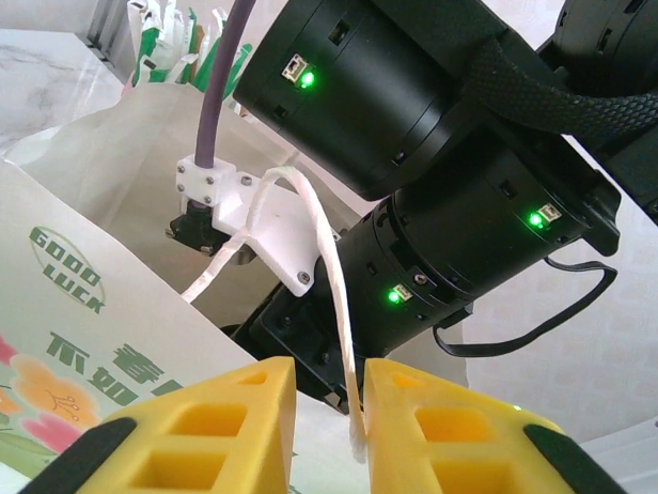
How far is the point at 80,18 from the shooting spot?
24.95 inches

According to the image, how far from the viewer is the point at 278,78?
0.118 m

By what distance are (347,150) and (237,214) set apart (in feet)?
0.266

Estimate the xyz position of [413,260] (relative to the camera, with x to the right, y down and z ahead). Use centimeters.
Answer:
(3.2, 0.5, 15.6)

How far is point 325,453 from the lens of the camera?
0.583ft

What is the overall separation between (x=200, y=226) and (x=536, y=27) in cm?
46.3

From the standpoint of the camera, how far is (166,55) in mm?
338

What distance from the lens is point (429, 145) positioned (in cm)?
12.5

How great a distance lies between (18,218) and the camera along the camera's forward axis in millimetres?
141

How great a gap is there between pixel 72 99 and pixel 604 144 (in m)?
0.608

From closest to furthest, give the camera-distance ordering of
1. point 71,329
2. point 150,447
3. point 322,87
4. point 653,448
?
point 150,447, point 322,87, point 71,329, point 653,448

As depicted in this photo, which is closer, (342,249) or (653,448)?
(342,249)

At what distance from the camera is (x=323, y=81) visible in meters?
0.117

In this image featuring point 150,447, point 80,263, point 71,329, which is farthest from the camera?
point 71,329

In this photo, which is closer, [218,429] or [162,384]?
[218,429]

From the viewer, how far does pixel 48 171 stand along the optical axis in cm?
15.5

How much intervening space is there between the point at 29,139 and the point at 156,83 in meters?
0.077

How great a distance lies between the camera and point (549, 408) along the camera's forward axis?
0.640 meters

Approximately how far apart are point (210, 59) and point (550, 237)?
0.354m

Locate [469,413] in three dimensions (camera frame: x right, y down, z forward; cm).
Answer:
(2.3, 2.7, 6.8)

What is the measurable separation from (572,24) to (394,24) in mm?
66

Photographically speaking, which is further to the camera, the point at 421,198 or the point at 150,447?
the point at 421,198

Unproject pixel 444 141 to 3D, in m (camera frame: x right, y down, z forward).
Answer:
(0.035, -0.031, 0.124)
